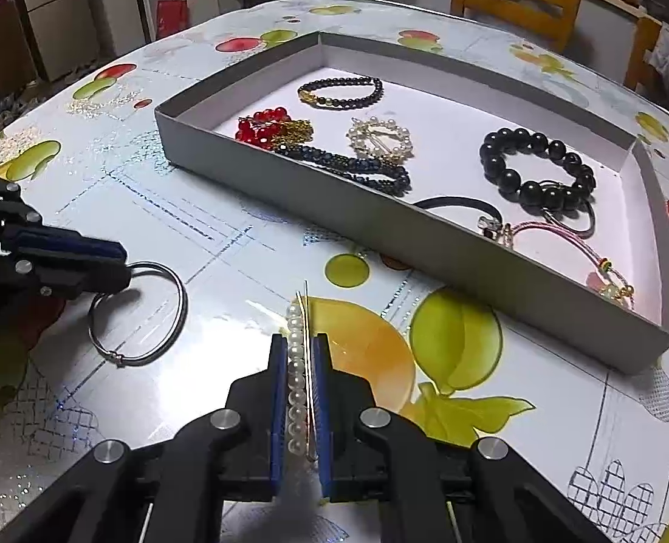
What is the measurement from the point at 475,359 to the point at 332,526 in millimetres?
83

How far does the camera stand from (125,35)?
8.012 feet

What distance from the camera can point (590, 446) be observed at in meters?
0.115

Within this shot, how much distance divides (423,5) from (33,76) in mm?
3126

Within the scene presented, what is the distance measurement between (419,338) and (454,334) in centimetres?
1.5

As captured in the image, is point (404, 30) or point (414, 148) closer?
point (414, 148)

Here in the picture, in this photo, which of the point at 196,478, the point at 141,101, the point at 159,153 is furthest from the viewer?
the point at 141,101

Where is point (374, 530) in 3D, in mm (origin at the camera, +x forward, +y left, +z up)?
(100, -15, -84)

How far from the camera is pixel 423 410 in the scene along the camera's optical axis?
0.418ft

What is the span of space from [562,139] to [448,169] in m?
0.126

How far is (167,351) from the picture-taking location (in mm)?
136

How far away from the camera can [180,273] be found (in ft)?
0.527

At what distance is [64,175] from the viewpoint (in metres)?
0.208

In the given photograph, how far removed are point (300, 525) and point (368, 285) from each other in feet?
0.331

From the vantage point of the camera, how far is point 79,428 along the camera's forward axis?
11.0 cm

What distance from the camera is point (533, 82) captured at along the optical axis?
34.1 cm

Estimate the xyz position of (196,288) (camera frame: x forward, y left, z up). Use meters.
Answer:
(0.156, 0.060, -0.008)

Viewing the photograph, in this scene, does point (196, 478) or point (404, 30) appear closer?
point (196, 478)

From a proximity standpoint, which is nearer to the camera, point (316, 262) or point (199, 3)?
point (316, 262)

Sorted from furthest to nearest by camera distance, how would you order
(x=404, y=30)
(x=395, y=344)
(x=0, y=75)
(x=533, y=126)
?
1. (x=0, y=75)
2. (x=404, y=30)
3. (x=533, y=126)
4. (x=395, y=344)

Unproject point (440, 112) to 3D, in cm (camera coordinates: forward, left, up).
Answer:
(26.0, -8.3, 12.0)

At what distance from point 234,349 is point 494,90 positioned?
26.5cm

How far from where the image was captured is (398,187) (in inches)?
7.73
